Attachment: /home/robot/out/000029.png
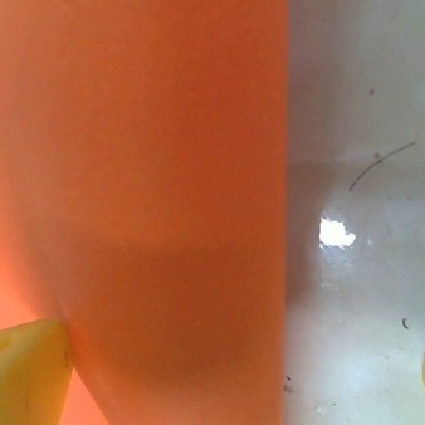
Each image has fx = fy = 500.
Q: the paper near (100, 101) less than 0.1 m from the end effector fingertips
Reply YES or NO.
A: YES
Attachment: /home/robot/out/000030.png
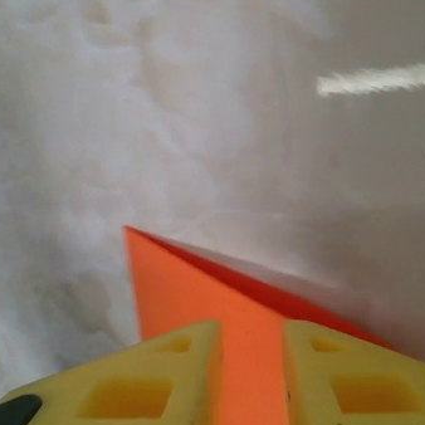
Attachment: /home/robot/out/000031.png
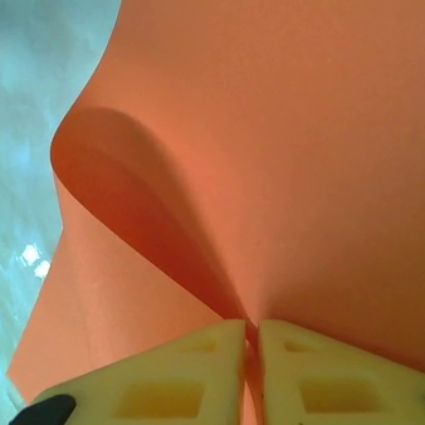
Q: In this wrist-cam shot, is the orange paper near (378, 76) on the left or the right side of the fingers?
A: right
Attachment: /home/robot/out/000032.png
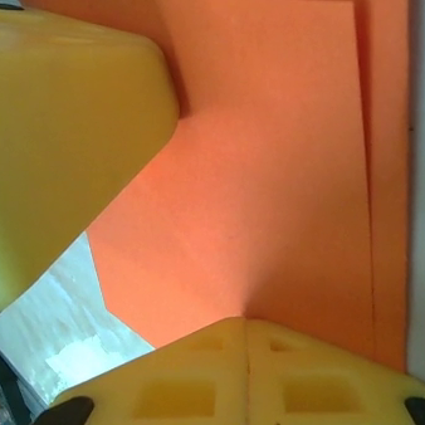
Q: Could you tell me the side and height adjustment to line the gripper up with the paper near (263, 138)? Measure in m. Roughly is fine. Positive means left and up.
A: [0.00, 0.04]
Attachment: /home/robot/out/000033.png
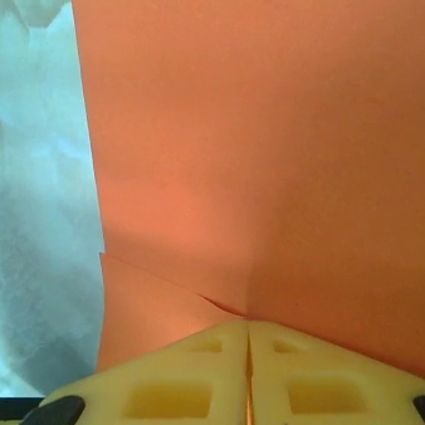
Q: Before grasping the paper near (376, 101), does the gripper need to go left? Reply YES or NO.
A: NO
